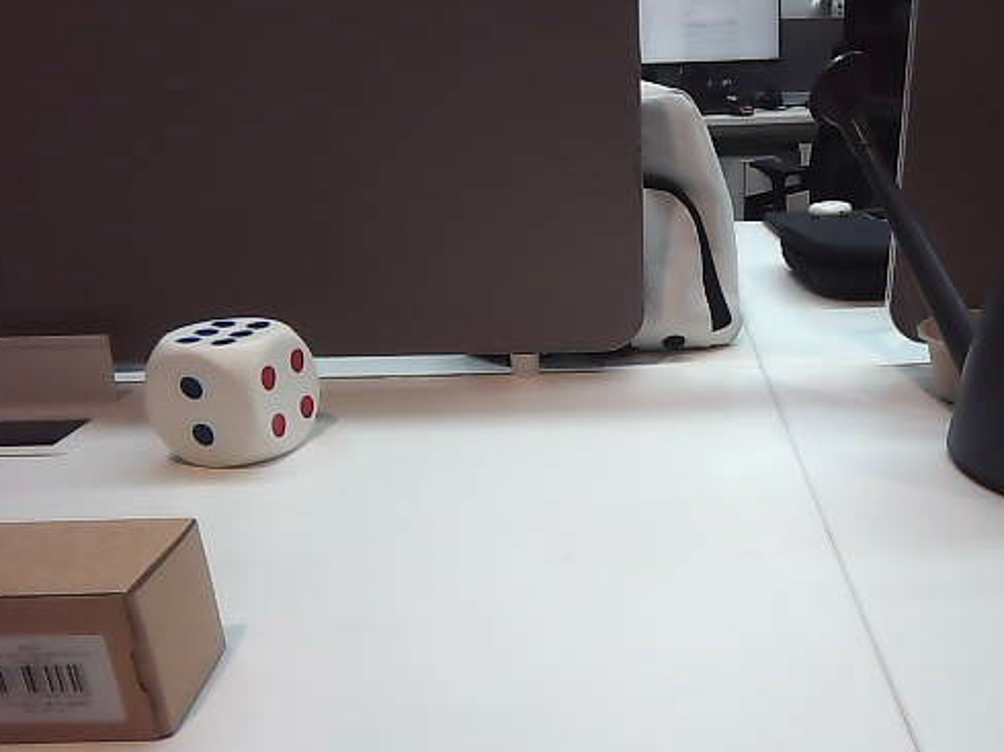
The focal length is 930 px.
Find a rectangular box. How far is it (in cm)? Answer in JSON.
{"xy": [95, 615], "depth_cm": 34.9}
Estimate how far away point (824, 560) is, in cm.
48.7
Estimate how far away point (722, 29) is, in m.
3.83
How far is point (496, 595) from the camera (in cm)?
46.3
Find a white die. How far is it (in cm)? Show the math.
Position in the image: (230, 380)
Edge pixels: (232, 318), (232, 464)
Size in pixels = 464 - 318 = 146 px
True size ≈ 10.1 cm
Depth = focal length × true size / size in pixels = 930 × 10.1 / 146 = 64.3 cm
